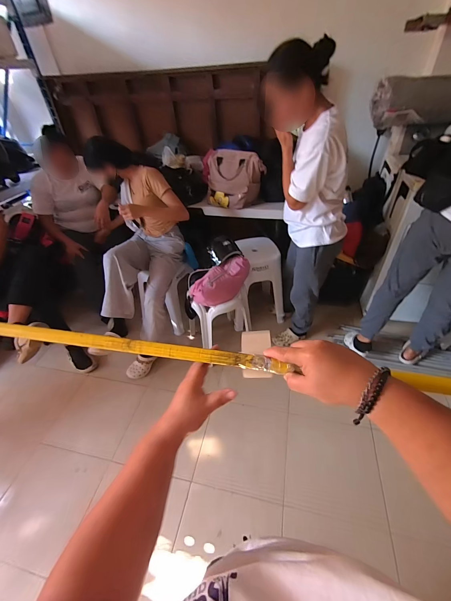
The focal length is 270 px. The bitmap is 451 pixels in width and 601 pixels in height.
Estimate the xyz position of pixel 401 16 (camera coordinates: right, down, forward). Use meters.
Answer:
(0.948, -1.527, 1.436)

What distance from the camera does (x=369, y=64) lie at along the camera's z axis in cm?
165.0

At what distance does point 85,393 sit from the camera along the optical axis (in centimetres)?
151.9

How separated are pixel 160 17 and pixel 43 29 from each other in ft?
2.56

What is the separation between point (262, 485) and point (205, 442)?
313 mm

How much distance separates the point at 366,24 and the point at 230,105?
2.875 ft

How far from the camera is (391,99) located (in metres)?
1.36

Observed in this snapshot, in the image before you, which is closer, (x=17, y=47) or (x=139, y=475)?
(x=139, y=475)

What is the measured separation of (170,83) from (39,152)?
92.6 centimetres

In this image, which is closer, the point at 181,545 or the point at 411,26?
the point at 181,545

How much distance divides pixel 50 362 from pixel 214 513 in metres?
1.24

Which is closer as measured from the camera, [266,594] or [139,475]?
[266,594]

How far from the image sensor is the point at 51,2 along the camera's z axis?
170.9 centimetres

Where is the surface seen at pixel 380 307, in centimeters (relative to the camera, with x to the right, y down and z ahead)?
(81.9, 3.5, 141.0)

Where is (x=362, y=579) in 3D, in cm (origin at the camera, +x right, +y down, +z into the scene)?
(10.8, 22.1, 21.1)

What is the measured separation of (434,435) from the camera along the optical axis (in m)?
0.24

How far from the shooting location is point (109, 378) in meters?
1.58

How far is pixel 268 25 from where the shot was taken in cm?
180.8

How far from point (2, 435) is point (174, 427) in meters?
1.58

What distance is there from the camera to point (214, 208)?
1.60 m

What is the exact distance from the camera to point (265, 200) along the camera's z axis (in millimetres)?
1623

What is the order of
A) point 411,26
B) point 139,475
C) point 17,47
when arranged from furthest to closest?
1. point 17,47
2. point 411,26
3. point 139,475

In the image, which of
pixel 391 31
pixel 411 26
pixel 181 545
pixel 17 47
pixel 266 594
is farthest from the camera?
pixel 17 47
